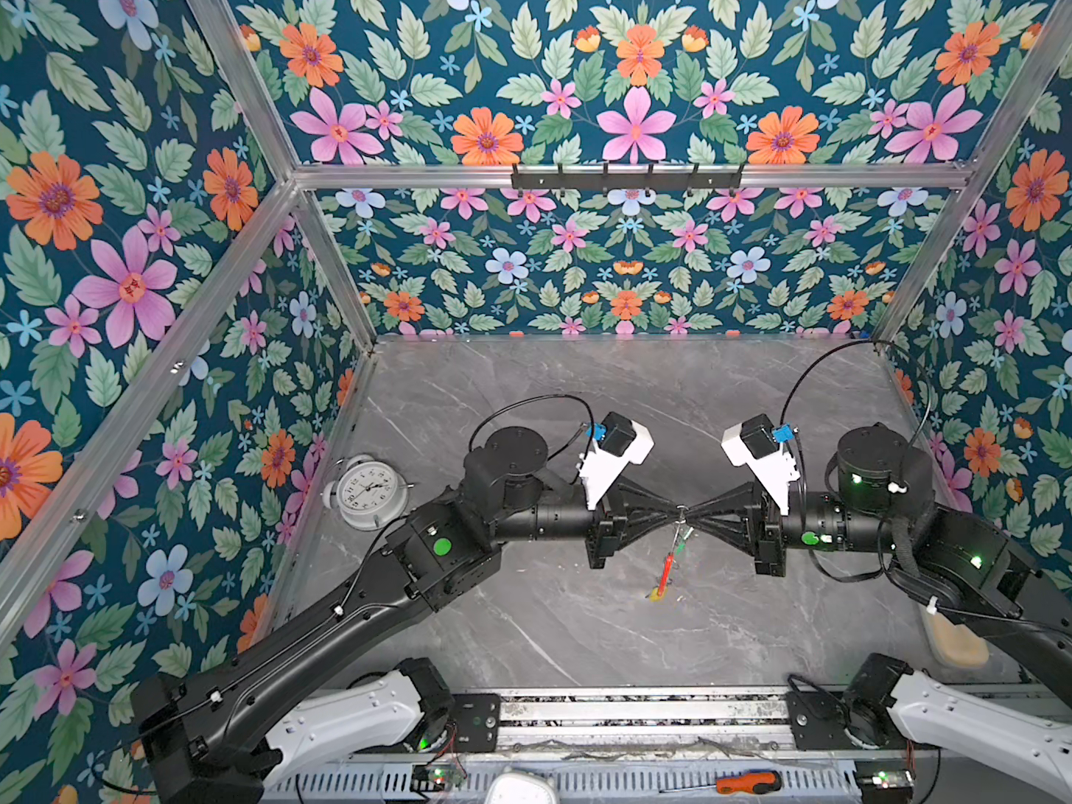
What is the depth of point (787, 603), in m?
0.87
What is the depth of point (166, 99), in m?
0.70
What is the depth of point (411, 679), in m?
0.65
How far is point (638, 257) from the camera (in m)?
1.11
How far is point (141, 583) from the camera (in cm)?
67.6
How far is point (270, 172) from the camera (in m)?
0.92
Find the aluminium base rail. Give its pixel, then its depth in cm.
(581, 722), 76.6 cm
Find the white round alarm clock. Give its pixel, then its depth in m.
(368, 493), 0.940 m
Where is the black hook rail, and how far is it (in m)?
(698, 179), 0.933 m
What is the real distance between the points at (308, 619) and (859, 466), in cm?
46.9
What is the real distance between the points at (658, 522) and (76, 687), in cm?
66.0
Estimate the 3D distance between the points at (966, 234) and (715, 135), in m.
0.52
